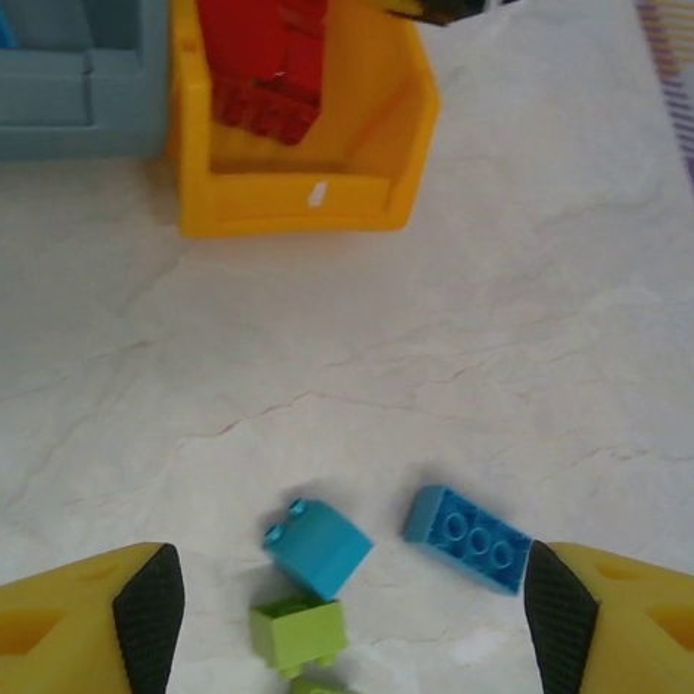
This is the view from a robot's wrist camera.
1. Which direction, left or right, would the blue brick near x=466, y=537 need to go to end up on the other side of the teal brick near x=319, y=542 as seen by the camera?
Left
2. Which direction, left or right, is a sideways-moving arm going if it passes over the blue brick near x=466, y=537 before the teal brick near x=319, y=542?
Left
